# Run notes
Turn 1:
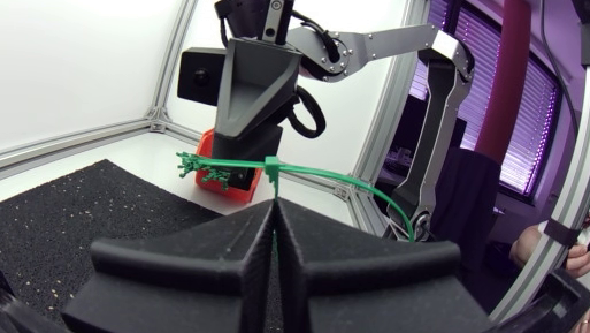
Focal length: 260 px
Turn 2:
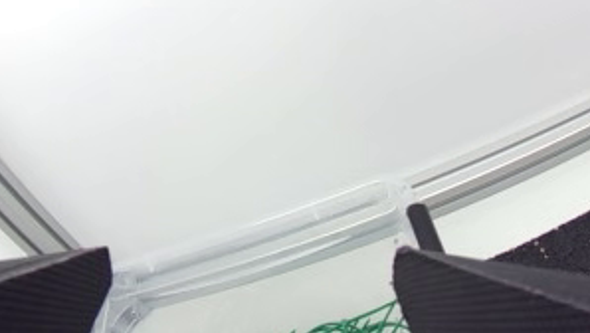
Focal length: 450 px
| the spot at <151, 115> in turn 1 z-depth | 77.0 cm |
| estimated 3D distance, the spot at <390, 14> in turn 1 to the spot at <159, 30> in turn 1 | 74.3 cm |
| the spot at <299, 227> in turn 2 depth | 49.8 cm |
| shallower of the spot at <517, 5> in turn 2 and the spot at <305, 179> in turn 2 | the spot at <517, 5> in turn 2 |
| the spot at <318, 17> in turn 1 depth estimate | 71.7 cm |
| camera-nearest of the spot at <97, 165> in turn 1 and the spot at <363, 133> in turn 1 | the spot at <97, 165> in turn 1 |
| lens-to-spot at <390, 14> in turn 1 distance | 70.0 cm |
